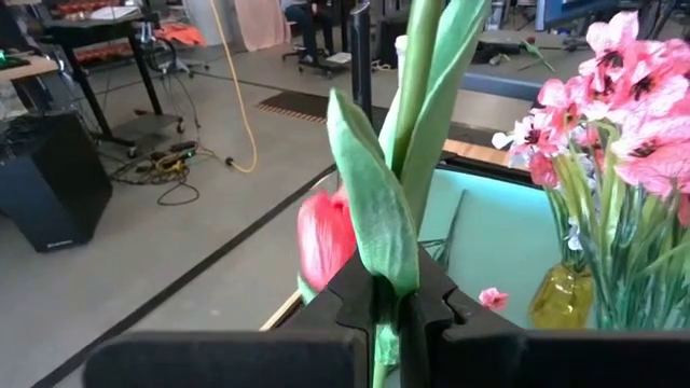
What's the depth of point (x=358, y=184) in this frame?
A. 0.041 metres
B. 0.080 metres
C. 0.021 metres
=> B. 0.080 metres
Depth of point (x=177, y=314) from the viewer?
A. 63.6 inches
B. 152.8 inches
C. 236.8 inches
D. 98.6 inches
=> A. 63.6 inches
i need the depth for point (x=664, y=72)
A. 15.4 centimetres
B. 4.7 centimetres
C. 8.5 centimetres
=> A. 15.4 centimetres
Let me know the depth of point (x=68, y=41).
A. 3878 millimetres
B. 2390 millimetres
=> B. 2390 millimetres
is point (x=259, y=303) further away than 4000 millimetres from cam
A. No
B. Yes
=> A. No
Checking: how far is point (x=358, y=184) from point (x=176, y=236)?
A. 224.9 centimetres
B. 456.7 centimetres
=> A. 224.9 centimetres
